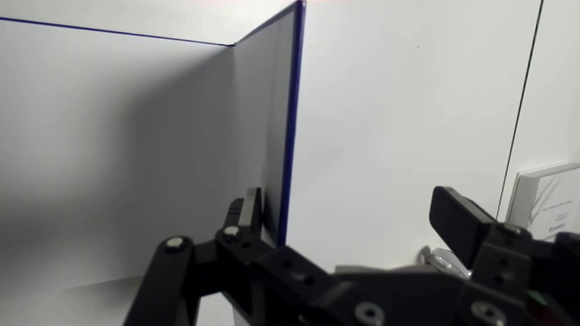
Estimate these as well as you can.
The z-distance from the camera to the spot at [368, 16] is 14.9 inches.
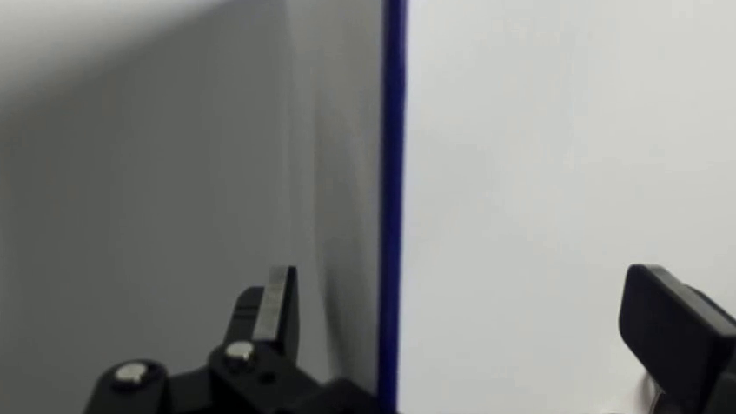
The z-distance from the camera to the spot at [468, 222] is 15.4 inches.
